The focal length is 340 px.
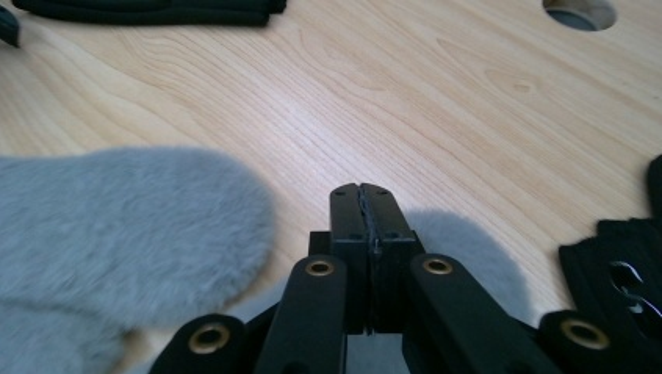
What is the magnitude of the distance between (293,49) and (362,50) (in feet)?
0.148

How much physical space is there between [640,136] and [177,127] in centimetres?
25.9

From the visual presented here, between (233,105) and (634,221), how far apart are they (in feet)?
0.682

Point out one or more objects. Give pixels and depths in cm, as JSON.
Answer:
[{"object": "fluffy mitten", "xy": [116, 227], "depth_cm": 12.7}]

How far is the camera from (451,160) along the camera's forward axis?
181 mm

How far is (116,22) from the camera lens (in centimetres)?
23.3

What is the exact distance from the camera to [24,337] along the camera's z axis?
0.120 metres

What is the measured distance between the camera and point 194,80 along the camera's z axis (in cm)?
20.9

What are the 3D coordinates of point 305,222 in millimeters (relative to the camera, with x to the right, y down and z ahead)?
(-12, 17, 163)

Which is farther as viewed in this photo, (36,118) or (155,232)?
(36,118)

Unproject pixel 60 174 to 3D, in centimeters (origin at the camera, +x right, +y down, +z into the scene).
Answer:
(-10.7, -0.5, 13.3)

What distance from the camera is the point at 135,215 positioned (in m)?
0.130

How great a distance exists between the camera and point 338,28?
23.3cm

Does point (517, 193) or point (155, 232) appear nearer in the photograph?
point (155, 232)

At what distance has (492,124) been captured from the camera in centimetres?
19.3

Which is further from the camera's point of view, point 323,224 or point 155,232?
point 323,224

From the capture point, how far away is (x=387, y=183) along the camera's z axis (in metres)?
0.174

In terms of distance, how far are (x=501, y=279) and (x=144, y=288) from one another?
140mm
